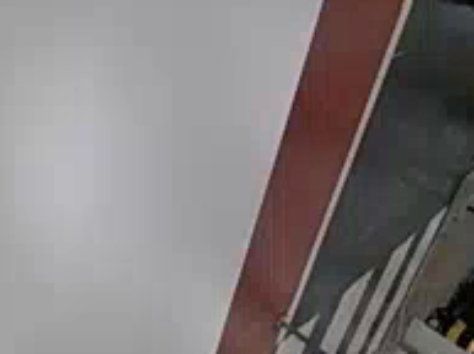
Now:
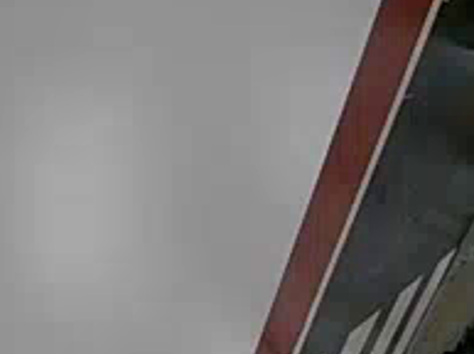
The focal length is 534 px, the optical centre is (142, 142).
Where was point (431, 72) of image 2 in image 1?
[420, 29]
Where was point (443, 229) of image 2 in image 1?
[433, 189]
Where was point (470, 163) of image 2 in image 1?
[460, 123]
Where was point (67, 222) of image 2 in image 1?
[37, 121]
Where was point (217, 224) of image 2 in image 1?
[191, 139]
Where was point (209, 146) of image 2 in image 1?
[178, 55]
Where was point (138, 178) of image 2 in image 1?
[107, 81]
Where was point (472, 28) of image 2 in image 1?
out of view
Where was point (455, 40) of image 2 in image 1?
out of view
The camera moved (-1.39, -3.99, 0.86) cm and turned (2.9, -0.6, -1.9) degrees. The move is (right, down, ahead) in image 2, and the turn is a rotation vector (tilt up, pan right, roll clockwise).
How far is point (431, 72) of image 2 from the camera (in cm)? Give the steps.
In image 1: (420, 29)
Lens distortion: small
Without the rotation = (420, 29) rotated by (-2.9, 0.6, 1.9) degrees = (428, 66)
Parallax in y = 66 - 72 = -6 px, too small to triangulate
Depth ≈ 286.2 cm
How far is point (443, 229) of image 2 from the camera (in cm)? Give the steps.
In image 1: (433, 189)
Lens distortion: small
Without the rotation = (433, 189) rotated by (-2.9, 0.6, 1.9) degrees = (440, 227)
Parallax in x = 440 - 443 = -3 px, too small to triangulate
Depth ≈ 460.5 cm
